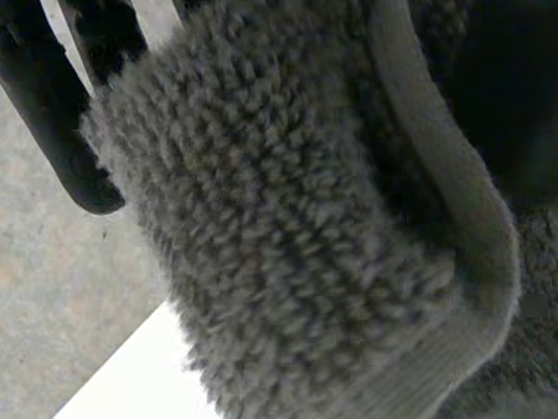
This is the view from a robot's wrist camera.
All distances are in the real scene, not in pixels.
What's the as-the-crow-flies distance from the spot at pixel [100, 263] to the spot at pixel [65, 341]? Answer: Around 9.1cm, point to point.
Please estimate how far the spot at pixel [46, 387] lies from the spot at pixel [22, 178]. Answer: Around 22.5cm, point to point.
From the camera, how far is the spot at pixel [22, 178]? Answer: 59.5cm, roughly.
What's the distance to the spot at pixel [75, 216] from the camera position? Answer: 61.4cm from the camera.
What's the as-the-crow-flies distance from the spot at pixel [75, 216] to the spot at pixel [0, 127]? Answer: Just about 11.9cm.
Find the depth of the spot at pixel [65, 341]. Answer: Depth: 61.6cm.
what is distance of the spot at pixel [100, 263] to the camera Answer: Somewhere near 62.4cm.
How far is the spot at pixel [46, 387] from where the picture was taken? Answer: Roughly 61.2cm from the viewpoint.
